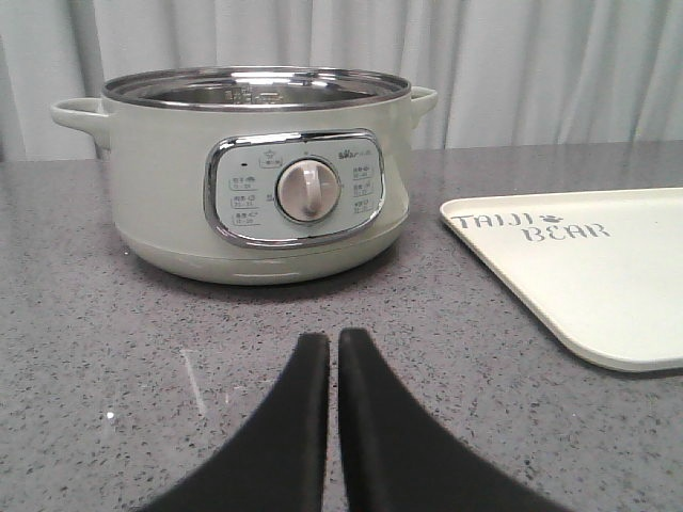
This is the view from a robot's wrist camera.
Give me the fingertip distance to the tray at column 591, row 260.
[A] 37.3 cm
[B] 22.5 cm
[A] 37.3 cm
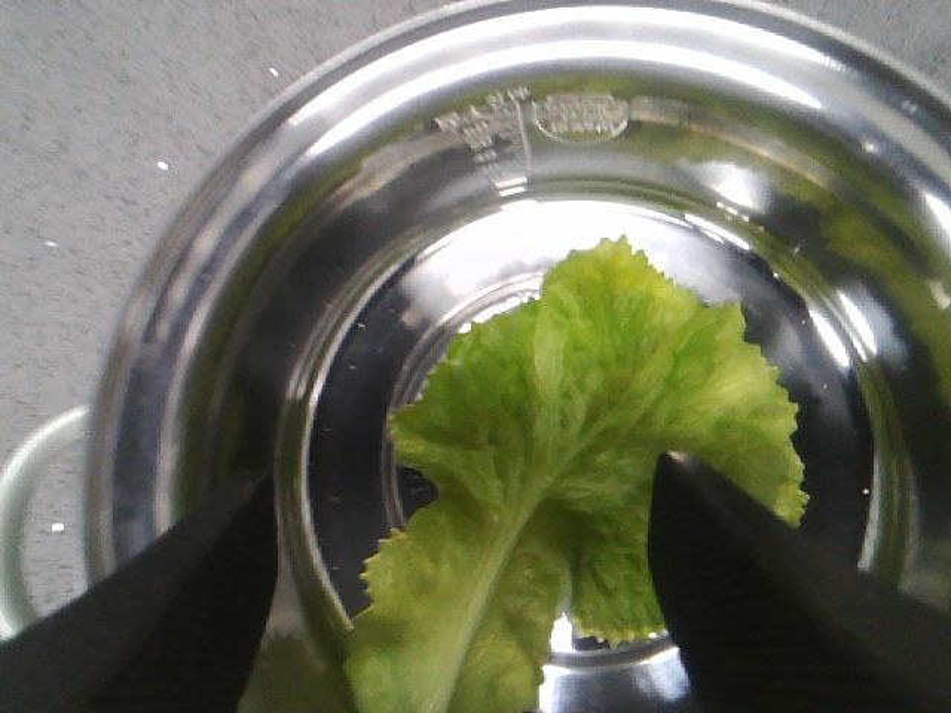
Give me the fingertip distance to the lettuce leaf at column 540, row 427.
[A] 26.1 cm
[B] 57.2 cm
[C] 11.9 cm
[C] 11.9 cm
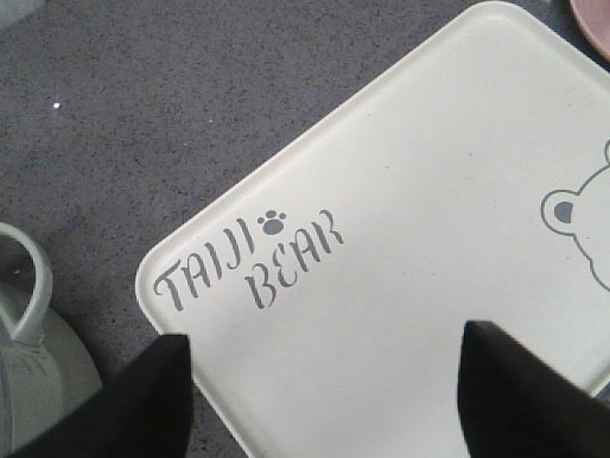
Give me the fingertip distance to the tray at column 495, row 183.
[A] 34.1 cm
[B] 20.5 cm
[A] 34.1 cm
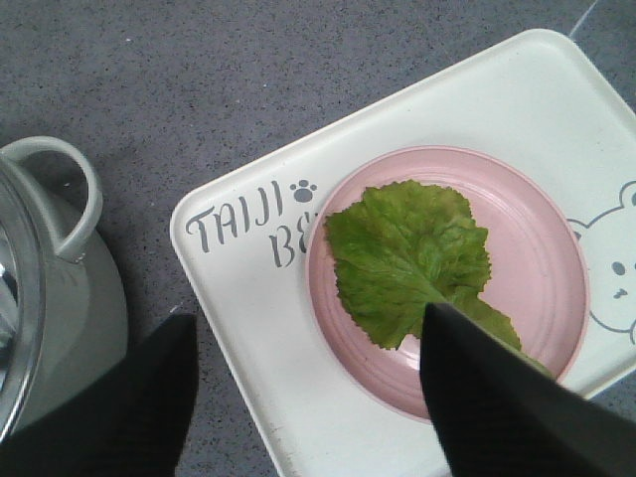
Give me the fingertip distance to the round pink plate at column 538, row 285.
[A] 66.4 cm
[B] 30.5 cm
[B] 30.5 cm
